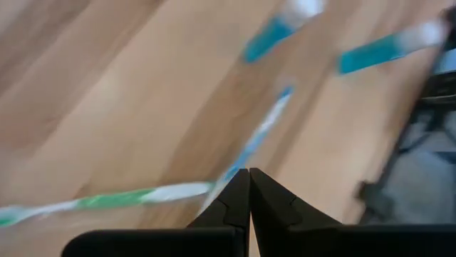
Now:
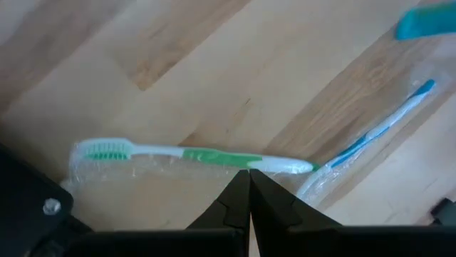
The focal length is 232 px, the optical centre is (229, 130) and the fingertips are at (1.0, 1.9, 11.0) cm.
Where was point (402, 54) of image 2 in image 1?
[258, 74]
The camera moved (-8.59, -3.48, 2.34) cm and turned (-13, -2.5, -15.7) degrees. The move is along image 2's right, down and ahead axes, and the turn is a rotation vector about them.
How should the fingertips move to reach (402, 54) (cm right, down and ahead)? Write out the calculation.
Same point in image 1: (258, 74)
Lens distortion: small
Without the rotation = (258, 74) rotated by (13, 2.5, 15.7) degrees = (294, 27)
Disparity in x = 294 - 402 = -108 px
Pixels from centre = 294 - 229 = 65 px
Depth = (focal length × move right - pixels from centre × move ahead) / disparity = (232 × (-8.59) - 65 × 2.34) / (-108) = (-1992.88 - 152.1) / (-108) = -2144.98 / (-108) = 19.9 cm
Right of the camera ≈ 15.1 cm
Down from the camera ≈ -6.6 cm
From the fingertips = (right, down, depth) - fingertips = (15.1, -6.6, 19.9) - (1.0, 1.9, 11.0) = (14.1, -8.5, 8.9) cm
Would the fingertips close on that exact spot? no
